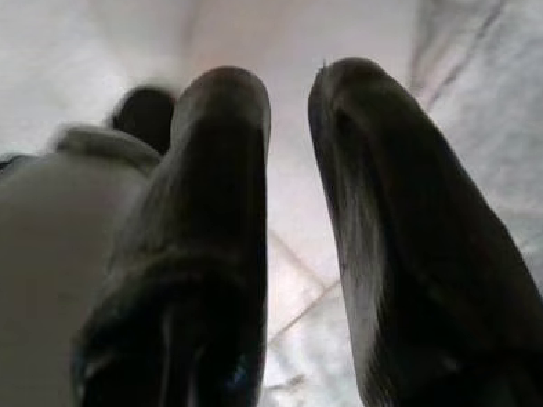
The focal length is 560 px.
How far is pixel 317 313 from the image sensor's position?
0.714 m

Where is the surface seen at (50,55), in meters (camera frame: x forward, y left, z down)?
(0.605, 0.242, -0.162)

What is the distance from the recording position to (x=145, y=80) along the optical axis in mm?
616

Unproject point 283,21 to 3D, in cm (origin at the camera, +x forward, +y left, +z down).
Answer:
(61.9, -1.4, -20.6)

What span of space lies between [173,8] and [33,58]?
0.530 ft

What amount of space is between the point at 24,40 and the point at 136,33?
4.75 inches

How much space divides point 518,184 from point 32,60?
58.6 cm

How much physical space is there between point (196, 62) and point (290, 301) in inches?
12.12

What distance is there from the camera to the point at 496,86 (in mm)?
660

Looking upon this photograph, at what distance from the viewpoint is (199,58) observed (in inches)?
24.27

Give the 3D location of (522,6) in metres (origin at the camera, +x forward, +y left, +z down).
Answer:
(0.645, -0.299, -0.235)

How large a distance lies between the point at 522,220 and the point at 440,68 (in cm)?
21.7

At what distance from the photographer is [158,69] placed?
61.5 centimetres

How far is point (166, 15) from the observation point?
606 millimetres

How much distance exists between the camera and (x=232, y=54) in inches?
24.36

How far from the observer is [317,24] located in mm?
625

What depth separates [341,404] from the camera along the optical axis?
742 millimetres
